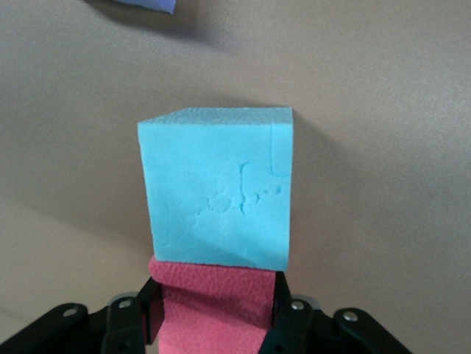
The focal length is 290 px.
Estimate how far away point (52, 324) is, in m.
0.10
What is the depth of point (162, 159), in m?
0.11
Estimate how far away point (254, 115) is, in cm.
12.6
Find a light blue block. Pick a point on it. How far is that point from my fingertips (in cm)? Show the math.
Where the fingertips would meet: at (219, 288), depth ≈ 16.4 cm
Light blue block: at (216, 164), depth ≈ 10.7 cm
Forward = object depth - fingertip depth = 10.7 - 16.4 = -5.7 cm
Right of the fingertips ≈ 0.2 cm
Down from the fingertips ≈ -6.8 cm
Straight-line distance = √(forward² + right² + down²) = √((-5.7)² + 0.2² + (-6.8)²) = 8.9 cm
